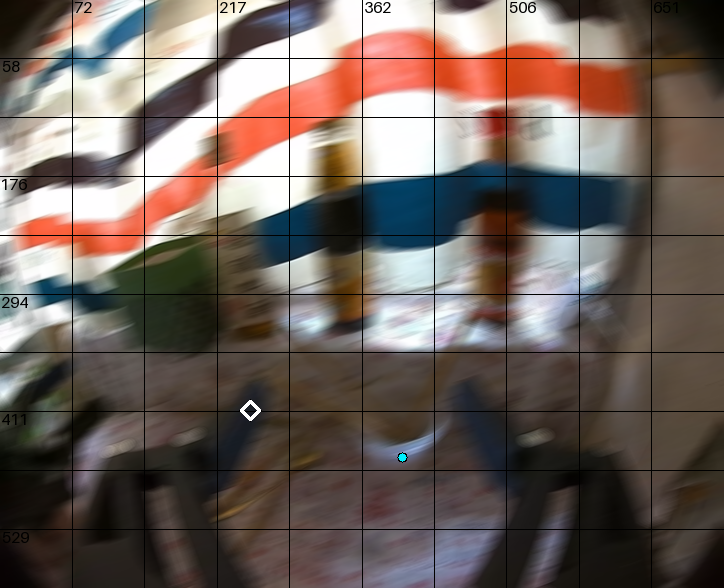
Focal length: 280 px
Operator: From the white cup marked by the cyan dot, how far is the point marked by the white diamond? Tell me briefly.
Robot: Around 0.209 m, point to point.
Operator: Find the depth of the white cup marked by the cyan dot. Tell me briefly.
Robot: Approximately 0.246 m.
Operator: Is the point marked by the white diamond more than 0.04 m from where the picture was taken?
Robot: yep
